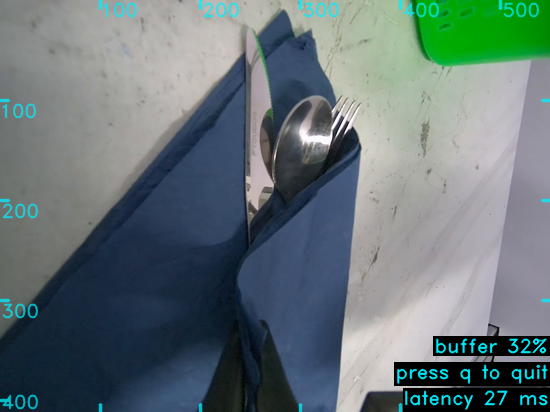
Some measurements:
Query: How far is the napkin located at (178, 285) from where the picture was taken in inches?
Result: Approx. 3 in
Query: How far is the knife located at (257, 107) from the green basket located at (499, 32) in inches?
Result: Approx. 7 in
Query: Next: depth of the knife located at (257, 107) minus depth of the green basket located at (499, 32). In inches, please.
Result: Approx. -2 in
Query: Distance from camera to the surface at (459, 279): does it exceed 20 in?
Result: No
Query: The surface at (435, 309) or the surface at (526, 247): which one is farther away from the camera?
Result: The surface at (526, 247)
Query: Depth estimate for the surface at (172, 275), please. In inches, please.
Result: Approx. 3 in
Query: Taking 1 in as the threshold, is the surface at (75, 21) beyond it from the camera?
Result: Yes
